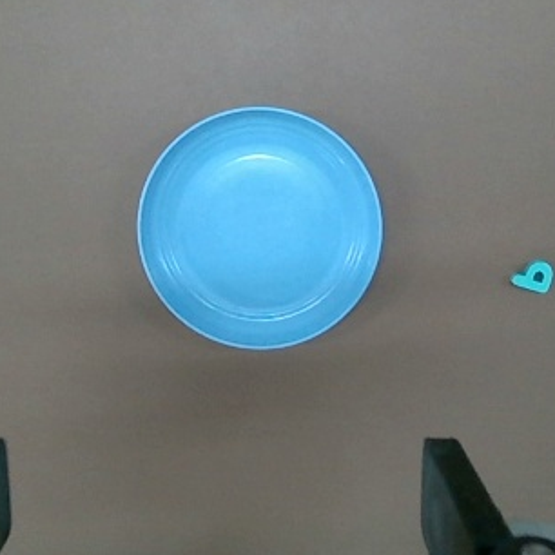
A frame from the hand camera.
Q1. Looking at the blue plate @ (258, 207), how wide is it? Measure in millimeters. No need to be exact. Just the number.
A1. 197

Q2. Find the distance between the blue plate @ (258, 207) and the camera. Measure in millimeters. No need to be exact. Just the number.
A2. 586

